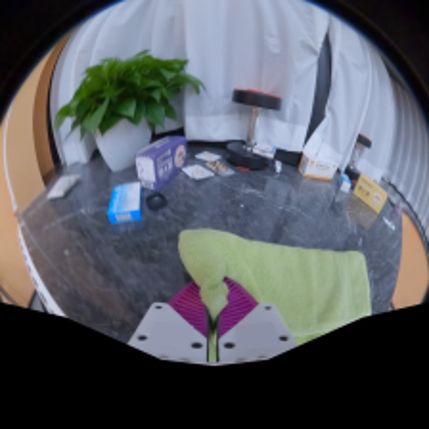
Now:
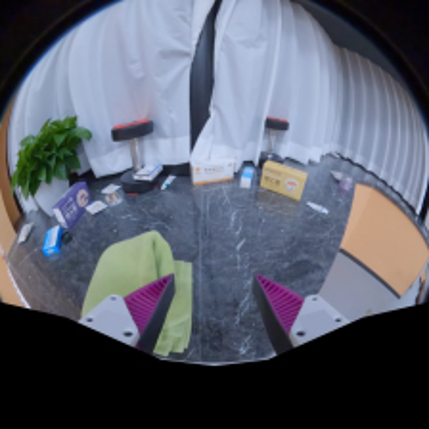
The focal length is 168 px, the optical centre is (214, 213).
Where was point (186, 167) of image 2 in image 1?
[297, 157]
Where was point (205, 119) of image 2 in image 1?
[322, 117]
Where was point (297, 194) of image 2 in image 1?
[378, 208]
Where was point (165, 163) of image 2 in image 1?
[278, 147]
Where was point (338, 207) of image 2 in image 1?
[396, 227]
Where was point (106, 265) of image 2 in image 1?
[275, 248]
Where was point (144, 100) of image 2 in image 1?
[273, 76]
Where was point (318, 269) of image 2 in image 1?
[395, 270]
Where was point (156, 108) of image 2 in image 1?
[284, 88]
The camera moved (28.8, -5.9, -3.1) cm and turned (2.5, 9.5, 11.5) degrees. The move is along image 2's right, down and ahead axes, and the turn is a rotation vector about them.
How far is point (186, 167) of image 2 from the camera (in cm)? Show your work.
Match in image 1: (297, 157)
Lens distortion: too large to triangulate
Depth ≈ 66.3 cm
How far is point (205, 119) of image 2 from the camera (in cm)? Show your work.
Match in image 1: (322, 117)
Lens distortion: too large to triangulate
Depth ≈ 57.8 cm
